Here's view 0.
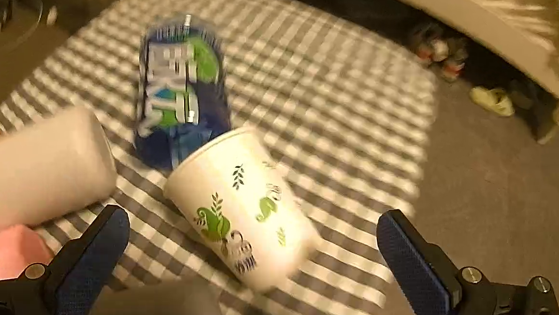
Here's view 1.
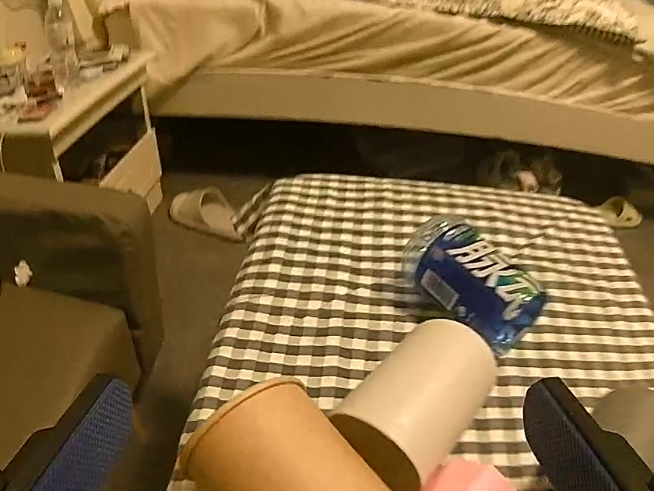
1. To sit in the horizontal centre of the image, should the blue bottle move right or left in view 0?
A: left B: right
B
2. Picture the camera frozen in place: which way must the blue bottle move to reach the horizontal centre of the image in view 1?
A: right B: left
B
